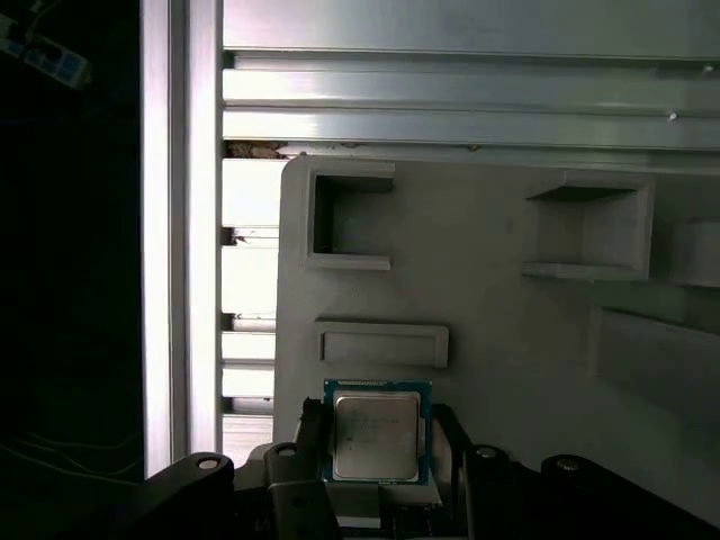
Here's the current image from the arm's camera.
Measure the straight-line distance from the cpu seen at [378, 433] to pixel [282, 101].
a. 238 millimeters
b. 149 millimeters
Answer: b
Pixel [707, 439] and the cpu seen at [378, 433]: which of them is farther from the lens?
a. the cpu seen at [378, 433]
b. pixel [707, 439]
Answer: b
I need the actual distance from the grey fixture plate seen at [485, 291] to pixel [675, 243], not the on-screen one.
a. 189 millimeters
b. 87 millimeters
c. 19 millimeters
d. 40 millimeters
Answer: b
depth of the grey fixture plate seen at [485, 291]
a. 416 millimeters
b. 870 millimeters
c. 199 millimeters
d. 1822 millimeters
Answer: c
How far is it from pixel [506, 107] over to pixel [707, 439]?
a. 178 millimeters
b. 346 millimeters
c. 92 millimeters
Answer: a
